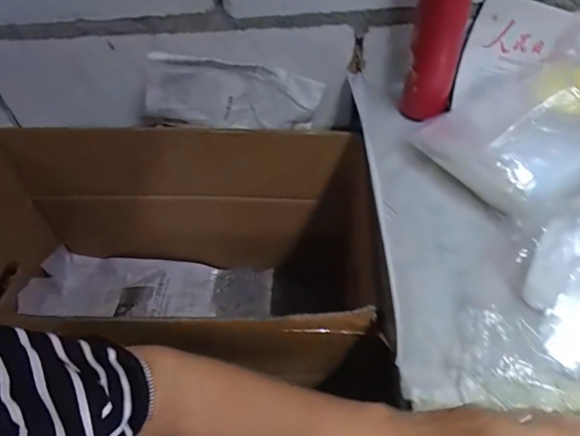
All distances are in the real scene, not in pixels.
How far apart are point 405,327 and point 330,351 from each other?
0.11 m

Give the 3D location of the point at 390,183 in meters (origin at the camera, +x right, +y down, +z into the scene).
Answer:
(0.131, -0.045, 0.553)

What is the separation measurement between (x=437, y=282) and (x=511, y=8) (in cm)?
44.0

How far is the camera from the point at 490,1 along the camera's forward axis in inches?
24.15

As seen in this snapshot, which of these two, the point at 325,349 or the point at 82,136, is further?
the point at 82,136

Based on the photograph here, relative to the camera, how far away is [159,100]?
2.157ft

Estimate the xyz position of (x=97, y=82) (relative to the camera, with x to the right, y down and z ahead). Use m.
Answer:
(-0.346, -0.243, 0.765)

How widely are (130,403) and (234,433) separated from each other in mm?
85

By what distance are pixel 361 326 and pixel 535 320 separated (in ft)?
0.55

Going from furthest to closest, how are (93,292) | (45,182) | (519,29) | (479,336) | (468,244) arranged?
(93,292), (45,182), (519,29), (468,244), (479,336)

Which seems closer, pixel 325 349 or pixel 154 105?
pixel 325 349

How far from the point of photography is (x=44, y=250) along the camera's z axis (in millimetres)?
876

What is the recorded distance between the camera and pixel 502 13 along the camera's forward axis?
2.032 ft

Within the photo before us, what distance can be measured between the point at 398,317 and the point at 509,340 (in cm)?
10.1

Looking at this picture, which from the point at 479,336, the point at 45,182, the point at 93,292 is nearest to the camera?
the point at 479,336

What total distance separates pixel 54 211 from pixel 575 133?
0.83 m

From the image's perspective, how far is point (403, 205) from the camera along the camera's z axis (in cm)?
52.3

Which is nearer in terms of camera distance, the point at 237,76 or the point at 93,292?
the point at 237,76

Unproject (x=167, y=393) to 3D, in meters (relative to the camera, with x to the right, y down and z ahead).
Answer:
(-0.103, 0.147, 0.357)

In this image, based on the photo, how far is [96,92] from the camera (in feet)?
2.61

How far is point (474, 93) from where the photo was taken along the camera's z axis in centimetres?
60.2

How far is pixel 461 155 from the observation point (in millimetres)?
538

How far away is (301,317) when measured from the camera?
18.05 inches
